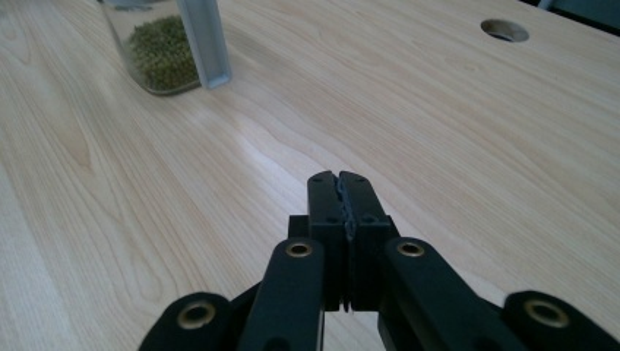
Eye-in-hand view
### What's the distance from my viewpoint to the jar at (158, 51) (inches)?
It's roughly 8.6 in from the lens.

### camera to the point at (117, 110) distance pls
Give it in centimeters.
About 23.3 cm.

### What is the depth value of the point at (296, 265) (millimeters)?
66 mm.

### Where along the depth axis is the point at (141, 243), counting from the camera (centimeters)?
It's roughly 17.1 cm from the lens.

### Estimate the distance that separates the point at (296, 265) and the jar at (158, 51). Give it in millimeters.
209 mm

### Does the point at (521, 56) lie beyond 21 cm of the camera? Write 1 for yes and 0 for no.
1

